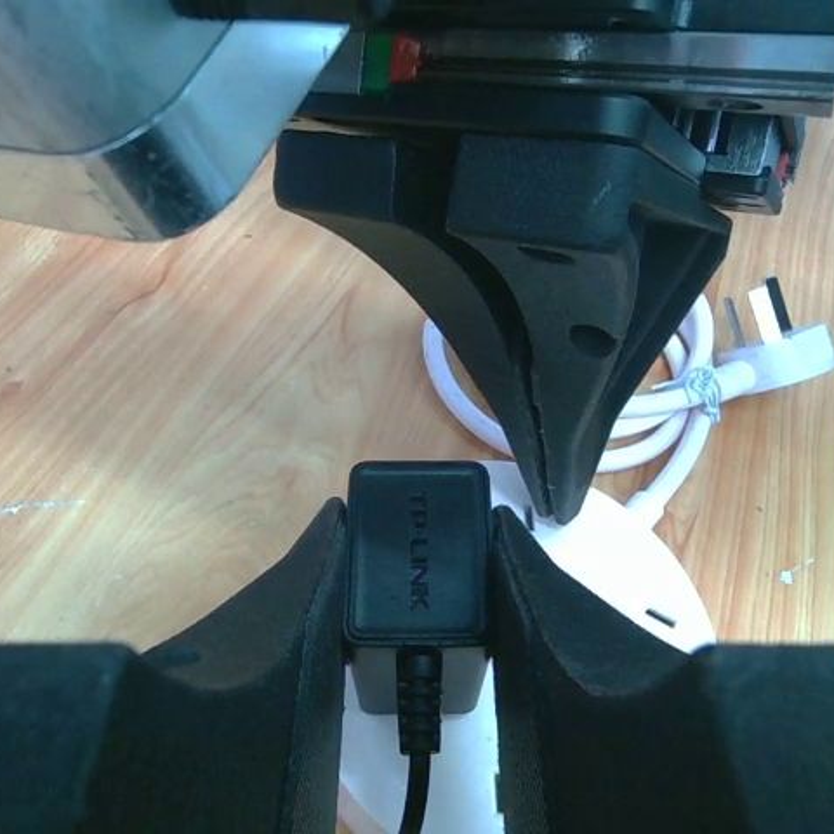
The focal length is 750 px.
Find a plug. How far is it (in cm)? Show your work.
Location: (794, 355)
Endpoints: (747, 294), (792, 384)
Size in pixels = sqrt((792 - 747)**2 + (384 - 294)**2) = 101 px
True size ~ 3.4 cm
Depth = focal length * true size / size in pixels = 750 * 3.4 / 101 = 25.2 cm
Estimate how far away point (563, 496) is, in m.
0.18
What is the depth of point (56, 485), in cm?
21.1
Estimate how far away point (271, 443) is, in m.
0.23
